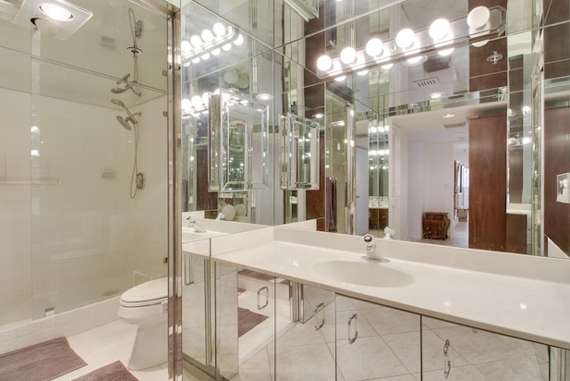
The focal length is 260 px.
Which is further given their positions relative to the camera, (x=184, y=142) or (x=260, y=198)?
(x=260, y=198)

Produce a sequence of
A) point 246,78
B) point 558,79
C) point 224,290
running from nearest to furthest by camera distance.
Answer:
point 558,79 → point 224,290 → point 246,78

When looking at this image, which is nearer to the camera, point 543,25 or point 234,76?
point 543,25

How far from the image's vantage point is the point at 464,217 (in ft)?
4.73

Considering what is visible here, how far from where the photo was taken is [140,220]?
182 cm

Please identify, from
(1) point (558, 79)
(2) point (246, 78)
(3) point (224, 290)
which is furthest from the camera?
(2) point (246, 78)

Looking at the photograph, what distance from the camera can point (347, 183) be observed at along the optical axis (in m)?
1.85

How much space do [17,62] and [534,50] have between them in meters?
2.99

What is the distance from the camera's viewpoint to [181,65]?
1.53m

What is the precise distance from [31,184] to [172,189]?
1.28 meters

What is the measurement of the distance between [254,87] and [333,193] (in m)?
0.98

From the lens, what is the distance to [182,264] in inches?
60.8

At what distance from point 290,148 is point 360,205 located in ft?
2.35

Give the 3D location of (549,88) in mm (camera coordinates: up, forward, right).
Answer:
(458, 1189, 1184)

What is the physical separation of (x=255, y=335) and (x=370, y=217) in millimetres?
988

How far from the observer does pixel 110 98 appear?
178cm

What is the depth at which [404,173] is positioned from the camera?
163cm

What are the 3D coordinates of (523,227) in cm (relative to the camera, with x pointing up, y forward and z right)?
(-18, 129, 116)

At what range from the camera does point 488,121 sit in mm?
1380

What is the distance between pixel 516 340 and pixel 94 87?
249cm

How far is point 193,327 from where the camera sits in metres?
1.56

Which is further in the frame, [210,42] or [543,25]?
[210,42]

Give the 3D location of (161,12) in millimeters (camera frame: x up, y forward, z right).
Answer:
(1003, 1484, -698)
